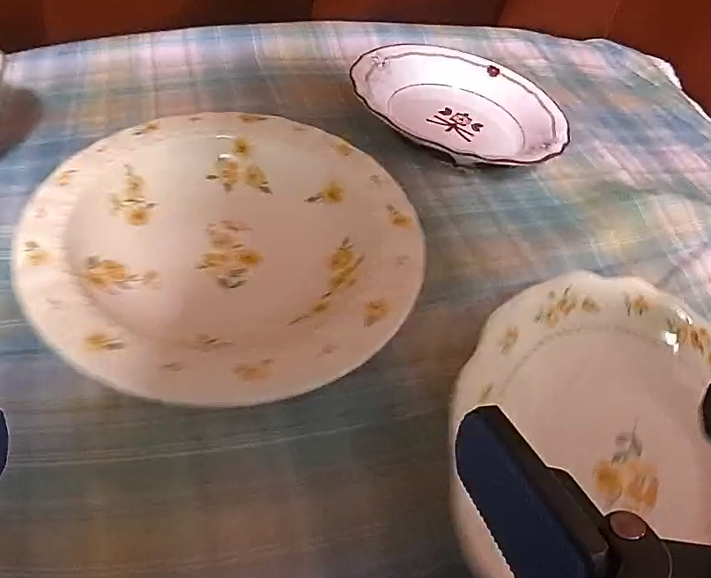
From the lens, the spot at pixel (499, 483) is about 0.095 m away.
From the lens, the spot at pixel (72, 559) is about 0.172 m away.
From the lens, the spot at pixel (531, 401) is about 0.251 m away.
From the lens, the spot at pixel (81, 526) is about 0.181 m away.
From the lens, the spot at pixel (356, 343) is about 0.226 m away.
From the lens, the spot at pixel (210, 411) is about 0.229 m away.
